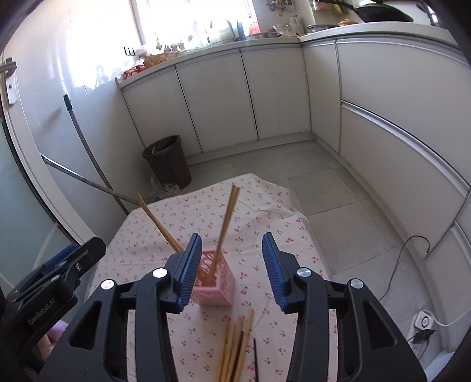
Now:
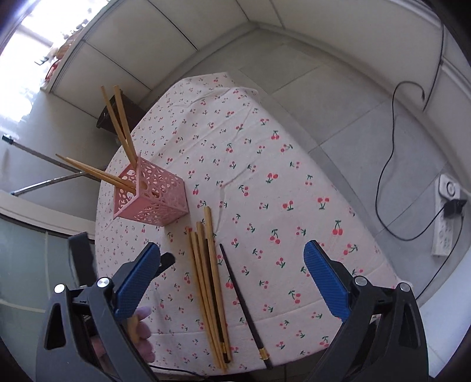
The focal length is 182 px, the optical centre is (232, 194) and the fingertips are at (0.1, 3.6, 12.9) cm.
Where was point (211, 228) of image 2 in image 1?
[250, 325]
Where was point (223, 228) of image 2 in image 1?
[260, 328]
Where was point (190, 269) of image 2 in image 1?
[218, 347]
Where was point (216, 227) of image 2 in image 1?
[254, 325]
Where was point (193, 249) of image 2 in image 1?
[228, 335]
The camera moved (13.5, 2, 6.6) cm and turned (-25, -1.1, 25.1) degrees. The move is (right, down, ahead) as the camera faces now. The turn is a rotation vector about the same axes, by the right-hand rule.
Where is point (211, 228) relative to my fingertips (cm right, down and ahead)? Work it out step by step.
Same point in image 1: (250, 325)
Lens distortion: too large to triangulate
Depth by eye ~ 25.6 cm
Right of the camera ~ -3.0 cm
Down from the camera ~ 5.0 cm
Offset = (right, down, depth) - fingertips = (-3.0, 5.0, 25.6) - (0.1, 3.6, 12.9) = (-3.1, 1.4, 12.7) cm
Between the fingers? no
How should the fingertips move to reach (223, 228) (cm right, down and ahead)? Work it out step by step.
Same point in image 1: (260, 328)
Lens distortion: too large to triangulate
Depth by eye ~ 24.9 cm
Right of the camera = (x - centre x) * depth / focal length = (223 - 232) * 24.9 / 182 = -1.2 cm
Down from the camera = (y - centre y) * depth / focal length = (228 - 194) * 24.9 / 182 = 4.7 cm
Offset = (right, down, depth) - fingertips = (-1.2, 4.7, 24.9) - (0.1, 3.6, 12.9) = (-1.3, 1.1, 12.0) cm
Between the fingers? no
